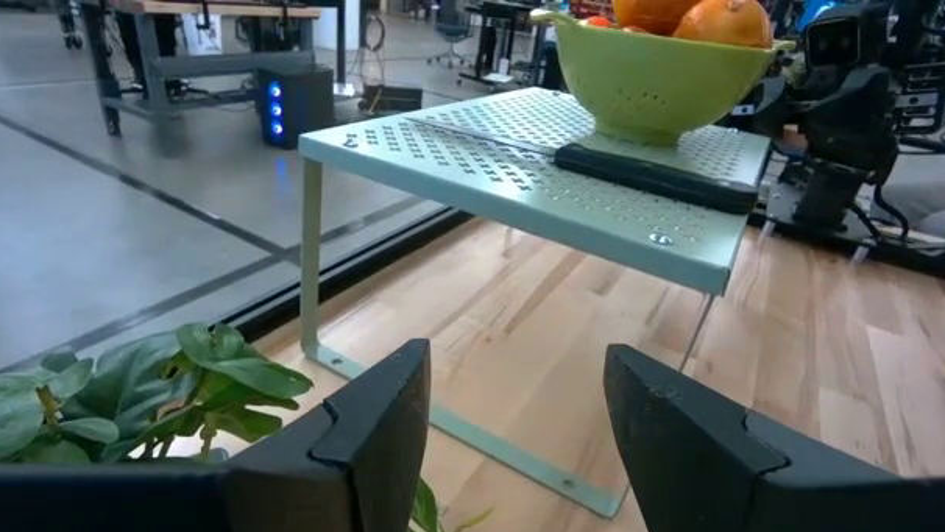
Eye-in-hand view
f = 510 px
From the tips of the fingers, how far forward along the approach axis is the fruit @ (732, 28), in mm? 240 mm from the fingertips.
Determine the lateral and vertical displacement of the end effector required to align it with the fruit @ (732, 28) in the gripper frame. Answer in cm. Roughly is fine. Go 14 cm right and 10 cm up.
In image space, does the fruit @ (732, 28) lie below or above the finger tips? In the frame, the fruit @ (732, 28) is above the finger tips.
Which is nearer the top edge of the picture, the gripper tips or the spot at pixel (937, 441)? The gripper tips are nearer the top of the picture than the spot at pixel (937, 441).
